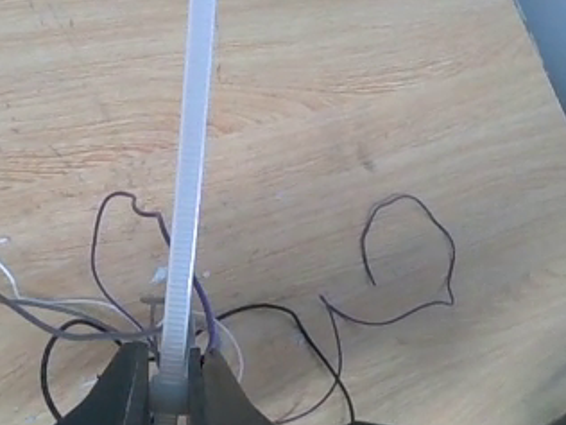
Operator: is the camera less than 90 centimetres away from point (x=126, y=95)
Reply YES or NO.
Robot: YES
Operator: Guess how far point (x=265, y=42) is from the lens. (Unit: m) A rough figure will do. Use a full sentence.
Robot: From the lens, point (x=265, y=42) is about 0.58 metres away.
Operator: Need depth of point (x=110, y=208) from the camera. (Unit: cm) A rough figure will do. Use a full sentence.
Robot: Along the camera's viewing axis, point (x=110, y=208) is 45 centimetres out.
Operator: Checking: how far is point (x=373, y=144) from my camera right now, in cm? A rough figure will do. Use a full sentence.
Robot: Point (x=373, y=144) has a depth from the camera of 62 centimetres.
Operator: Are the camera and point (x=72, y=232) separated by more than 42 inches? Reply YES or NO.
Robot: NO
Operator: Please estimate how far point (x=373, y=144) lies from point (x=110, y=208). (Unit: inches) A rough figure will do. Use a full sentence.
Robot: Taking depth into account, point (x=373, y=144) and point (x=110, y=208) are 10 inches apart.
